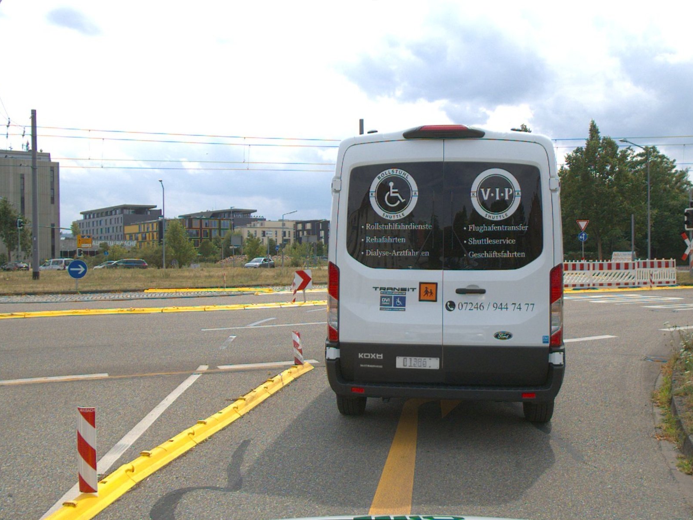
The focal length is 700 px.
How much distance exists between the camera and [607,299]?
20744 millimetres

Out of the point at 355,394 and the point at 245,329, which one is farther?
the point at 245,329

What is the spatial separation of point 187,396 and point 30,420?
1.54 m

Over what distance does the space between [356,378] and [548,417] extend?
149 centimetres

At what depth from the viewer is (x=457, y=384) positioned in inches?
212

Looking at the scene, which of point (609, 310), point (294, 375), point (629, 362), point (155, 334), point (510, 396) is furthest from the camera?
point (609, 310)

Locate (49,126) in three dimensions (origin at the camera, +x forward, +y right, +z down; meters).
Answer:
(4.70, -1.96, -0.84)

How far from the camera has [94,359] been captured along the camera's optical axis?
10.2m

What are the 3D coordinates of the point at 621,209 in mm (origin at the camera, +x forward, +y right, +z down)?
(57009, 22725, -3980)

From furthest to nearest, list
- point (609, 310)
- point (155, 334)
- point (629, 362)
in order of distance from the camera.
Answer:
point (609, 310) > point (155, 334) > point (629, 362)

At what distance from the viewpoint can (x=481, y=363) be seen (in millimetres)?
5287

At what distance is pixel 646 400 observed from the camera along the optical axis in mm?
7160

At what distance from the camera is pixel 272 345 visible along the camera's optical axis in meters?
11.5

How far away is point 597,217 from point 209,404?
2211 inches

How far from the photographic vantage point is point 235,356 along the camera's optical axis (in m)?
10.5

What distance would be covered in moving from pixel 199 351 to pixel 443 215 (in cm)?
644

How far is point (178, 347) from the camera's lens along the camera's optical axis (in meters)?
11.3

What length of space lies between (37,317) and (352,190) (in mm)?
12833

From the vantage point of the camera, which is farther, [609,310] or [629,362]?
[609,310]

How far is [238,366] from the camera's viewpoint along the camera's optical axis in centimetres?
957

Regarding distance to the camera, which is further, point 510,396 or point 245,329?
point 245,329

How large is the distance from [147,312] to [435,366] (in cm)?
1269

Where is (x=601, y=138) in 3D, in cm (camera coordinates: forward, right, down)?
(6082, 2249, -1022)
